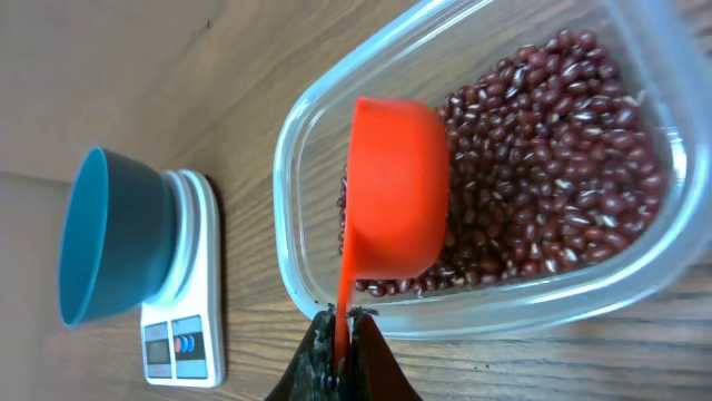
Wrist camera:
From where the picture was taken, the point at (x=223, y=202) is about 0.373 metres away.
The depth at the point at (x=660, y=221) is 0.109 metres.
The camera sees the point at (x=487, y=173) at a depth of 0.159 metres.
The camera sees the point at (x=135, y=139) at a depth of 0.622 metres.
